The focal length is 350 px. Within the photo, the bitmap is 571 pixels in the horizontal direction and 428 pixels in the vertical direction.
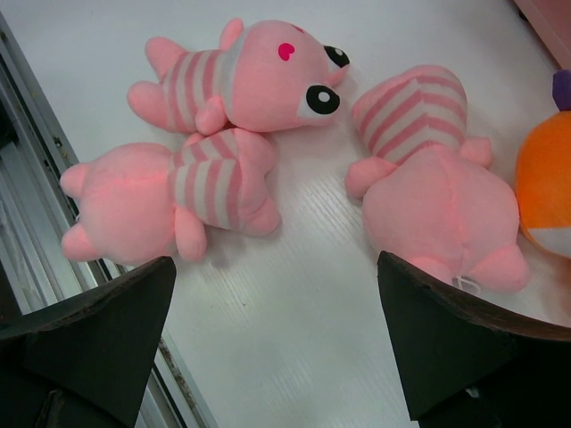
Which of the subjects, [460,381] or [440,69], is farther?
[440,69]

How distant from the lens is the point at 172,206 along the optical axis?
30.1cm

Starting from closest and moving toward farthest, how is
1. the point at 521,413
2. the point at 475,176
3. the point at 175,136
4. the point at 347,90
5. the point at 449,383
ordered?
the point at 521,413 → the point at 449,383 → the point at 475,176 → the point at 347,90 → the point at 175,136

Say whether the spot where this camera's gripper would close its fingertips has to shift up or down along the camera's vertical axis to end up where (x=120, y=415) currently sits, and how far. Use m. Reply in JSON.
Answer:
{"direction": "down", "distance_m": 0.038}

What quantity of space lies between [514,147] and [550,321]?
0.499 feet

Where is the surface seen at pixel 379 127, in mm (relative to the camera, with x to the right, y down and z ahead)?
(76, -73, 290)

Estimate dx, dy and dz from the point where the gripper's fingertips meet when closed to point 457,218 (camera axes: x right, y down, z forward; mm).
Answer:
(121, -18, 89)

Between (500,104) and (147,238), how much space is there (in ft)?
1.126

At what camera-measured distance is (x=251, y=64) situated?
28.9 centimetres

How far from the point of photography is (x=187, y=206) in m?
0.298

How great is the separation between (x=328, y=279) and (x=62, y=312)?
0.256 metres

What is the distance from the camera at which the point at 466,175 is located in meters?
0.248

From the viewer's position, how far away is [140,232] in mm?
294

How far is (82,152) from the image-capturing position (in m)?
0.409

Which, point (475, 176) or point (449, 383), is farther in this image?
point (475, 176)

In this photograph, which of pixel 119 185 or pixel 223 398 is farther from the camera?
pixel 223 398

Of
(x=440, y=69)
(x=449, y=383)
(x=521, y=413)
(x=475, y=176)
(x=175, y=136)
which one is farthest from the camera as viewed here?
(x=175, y=136)

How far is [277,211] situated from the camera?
0.331m

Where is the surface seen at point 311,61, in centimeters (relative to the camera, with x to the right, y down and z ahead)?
(2.1, -13.4, 30.4)

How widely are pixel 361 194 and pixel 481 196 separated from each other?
9.7 centimetres

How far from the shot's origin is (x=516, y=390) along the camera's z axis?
6.0 cm

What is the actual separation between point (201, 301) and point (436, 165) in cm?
24.1

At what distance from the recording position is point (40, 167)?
417 millimetres

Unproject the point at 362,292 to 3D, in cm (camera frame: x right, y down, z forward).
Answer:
(6.7, 6.8, 31.4)

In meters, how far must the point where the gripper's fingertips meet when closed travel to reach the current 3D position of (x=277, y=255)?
0.188

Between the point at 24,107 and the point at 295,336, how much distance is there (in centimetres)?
44.2

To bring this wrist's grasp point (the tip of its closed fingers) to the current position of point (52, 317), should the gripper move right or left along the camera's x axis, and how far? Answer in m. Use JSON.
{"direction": "left", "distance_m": 0.051}
